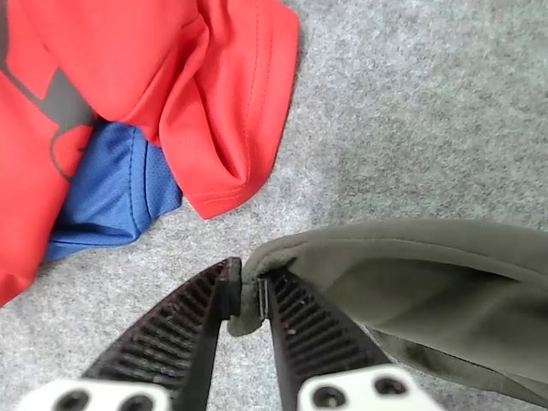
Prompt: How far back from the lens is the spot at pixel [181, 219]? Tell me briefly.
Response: Looks like 190 mm.

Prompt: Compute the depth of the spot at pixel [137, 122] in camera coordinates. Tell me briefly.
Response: 153 mm, roughly.

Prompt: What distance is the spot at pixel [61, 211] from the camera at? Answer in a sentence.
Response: The spot at pixel [61, 211] sits about 174 mm away.

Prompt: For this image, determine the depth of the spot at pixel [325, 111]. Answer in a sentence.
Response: It's 171 mm away.

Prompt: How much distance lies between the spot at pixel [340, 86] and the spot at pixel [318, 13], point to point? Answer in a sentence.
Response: That's roughly 31 mm.

